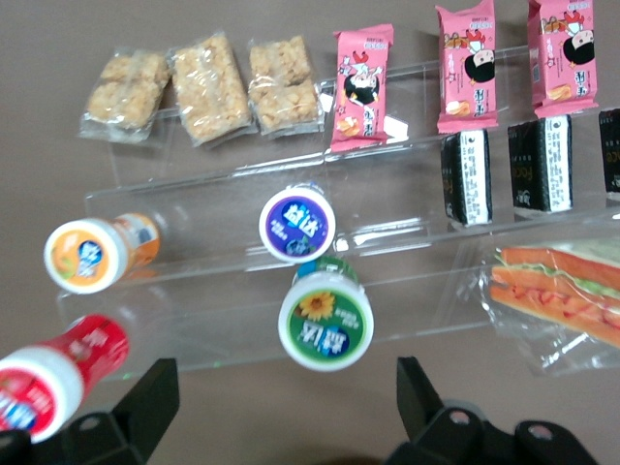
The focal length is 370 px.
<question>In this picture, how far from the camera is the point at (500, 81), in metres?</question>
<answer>The range from the camera to the point at (500, 81) is 0.415m.</answer>
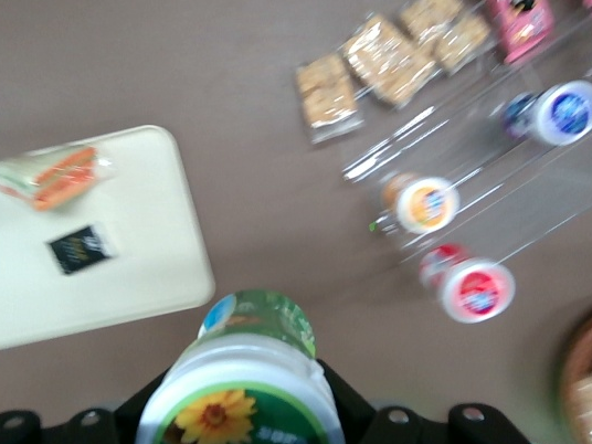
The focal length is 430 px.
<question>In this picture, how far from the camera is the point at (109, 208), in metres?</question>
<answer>The range from the camera to the point at (109, 208) is 0.597m.</answer>
